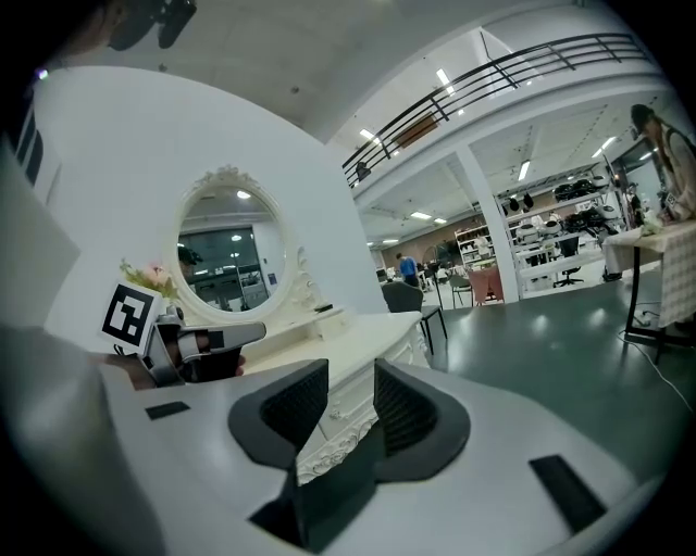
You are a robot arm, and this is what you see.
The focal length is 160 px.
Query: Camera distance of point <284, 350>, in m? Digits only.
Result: 0.584
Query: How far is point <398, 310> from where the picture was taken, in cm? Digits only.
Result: 150.1
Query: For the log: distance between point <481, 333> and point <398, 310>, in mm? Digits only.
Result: 1026
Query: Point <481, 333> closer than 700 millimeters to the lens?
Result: No.
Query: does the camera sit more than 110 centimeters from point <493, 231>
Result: Yes.
